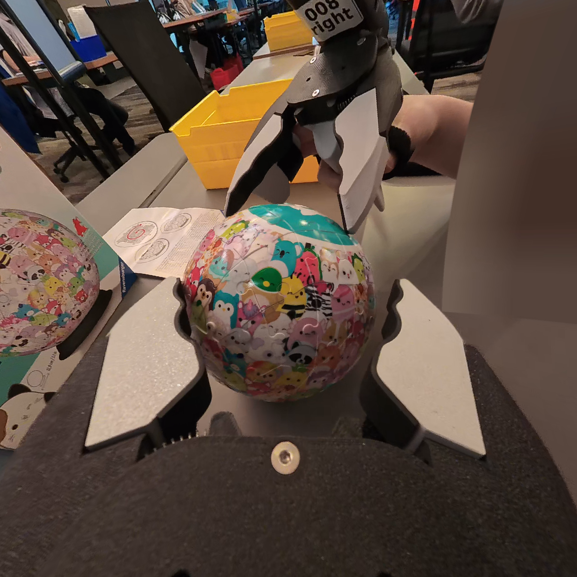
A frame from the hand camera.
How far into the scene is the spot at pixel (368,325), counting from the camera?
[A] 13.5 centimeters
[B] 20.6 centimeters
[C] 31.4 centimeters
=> A
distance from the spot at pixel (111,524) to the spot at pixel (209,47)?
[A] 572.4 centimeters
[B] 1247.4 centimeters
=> A
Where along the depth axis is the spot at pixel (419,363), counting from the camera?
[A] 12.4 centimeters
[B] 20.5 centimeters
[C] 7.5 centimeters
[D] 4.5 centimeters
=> C
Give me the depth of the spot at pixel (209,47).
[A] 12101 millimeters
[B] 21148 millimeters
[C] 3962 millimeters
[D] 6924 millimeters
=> C
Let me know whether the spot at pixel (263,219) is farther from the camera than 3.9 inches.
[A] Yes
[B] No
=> A
